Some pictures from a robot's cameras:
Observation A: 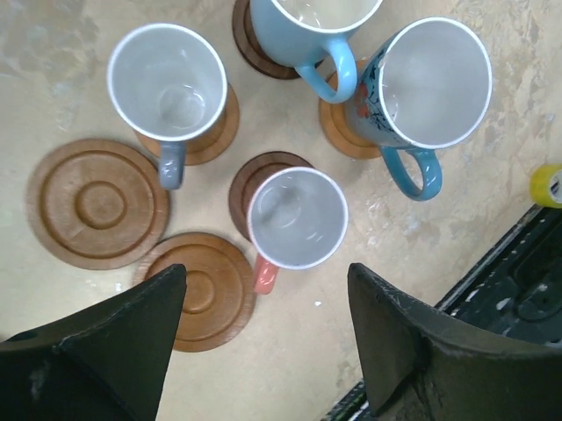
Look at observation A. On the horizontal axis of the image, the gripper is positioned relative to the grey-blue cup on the right.
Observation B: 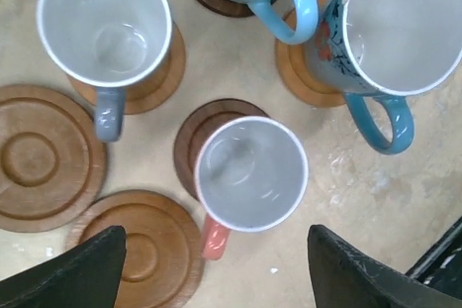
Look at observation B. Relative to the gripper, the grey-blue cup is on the left.
